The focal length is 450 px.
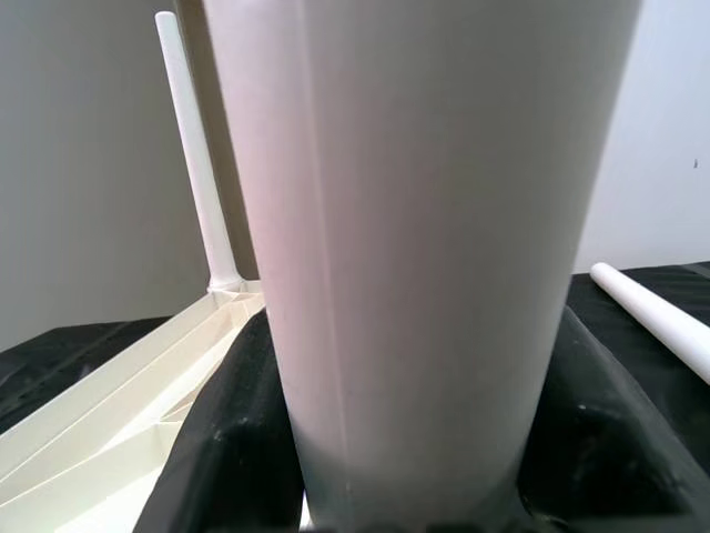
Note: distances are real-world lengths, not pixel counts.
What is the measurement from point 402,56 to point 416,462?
4.6cm

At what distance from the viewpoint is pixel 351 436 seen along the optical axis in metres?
0.055

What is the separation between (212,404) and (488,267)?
39 mm

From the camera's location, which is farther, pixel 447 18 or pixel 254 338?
pixel 254 338

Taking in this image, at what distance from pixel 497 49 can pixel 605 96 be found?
0.61 inches

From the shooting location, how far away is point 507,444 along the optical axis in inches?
2.26

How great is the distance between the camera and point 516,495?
2.52 inches

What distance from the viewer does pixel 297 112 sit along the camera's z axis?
47mm

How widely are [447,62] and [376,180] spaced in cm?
1.3

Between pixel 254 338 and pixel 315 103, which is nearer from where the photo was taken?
pixel 315 103

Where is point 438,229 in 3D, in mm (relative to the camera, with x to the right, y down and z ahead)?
(9, -4, 50)

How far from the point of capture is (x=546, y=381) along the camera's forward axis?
0.195 ft

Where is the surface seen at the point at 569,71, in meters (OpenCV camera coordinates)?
(0.021, -0.019, 0.045)

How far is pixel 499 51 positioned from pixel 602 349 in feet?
0.148

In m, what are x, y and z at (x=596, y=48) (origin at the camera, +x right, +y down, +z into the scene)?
(0.024, -0.021, 0.045)

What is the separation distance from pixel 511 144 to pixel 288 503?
0.182ft

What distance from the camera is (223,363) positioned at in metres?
0.067

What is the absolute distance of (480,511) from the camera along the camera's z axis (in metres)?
0.061

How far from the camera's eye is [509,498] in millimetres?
63

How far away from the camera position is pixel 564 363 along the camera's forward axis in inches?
2.38
